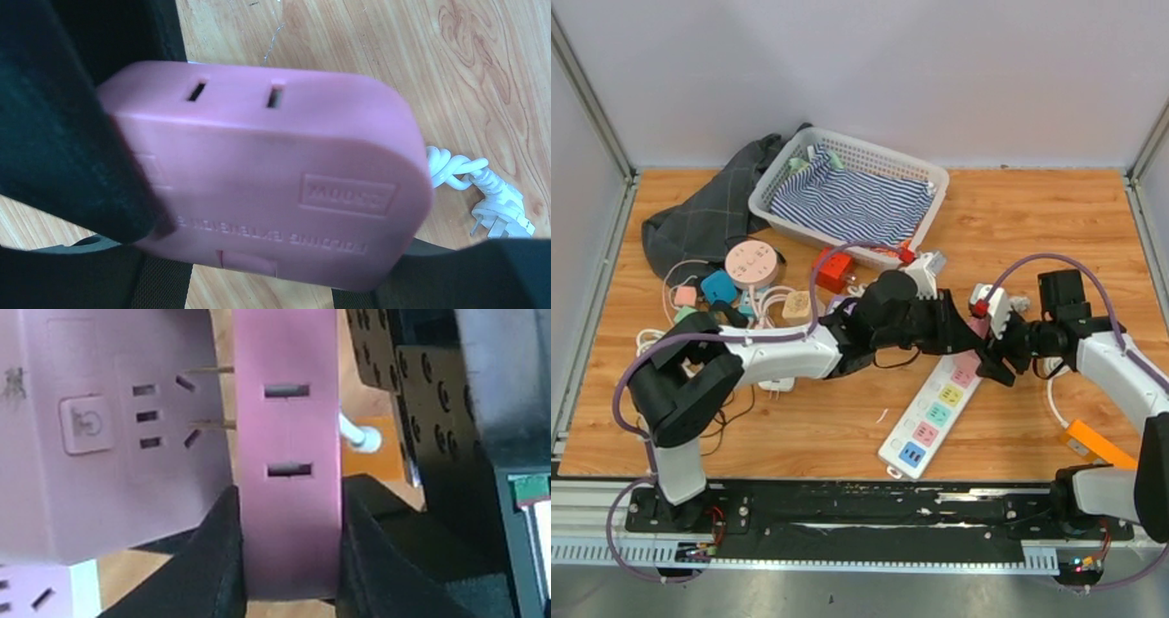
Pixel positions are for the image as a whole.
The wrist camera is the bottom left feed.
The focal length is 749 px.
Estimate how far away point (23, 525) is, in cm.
16.0
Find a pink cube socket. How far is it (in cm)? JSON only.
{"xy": [47, 425], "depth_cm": 15.7}
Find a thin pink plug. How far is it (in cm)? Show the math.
Location: (289, 330)
Edge pixels: (237, 417), (339, 414)
Apparent span = sqrt((339 - 237)**2 + (417 - 414)**2) = 102 px
Physical span ~ 1.6 cm
Distance = focal length * physical span / apparent span = 749 * 1.6 / 102 = 11.7 cm
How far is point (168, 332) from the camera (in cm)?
18.6
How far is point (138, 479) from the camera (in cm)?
17.5
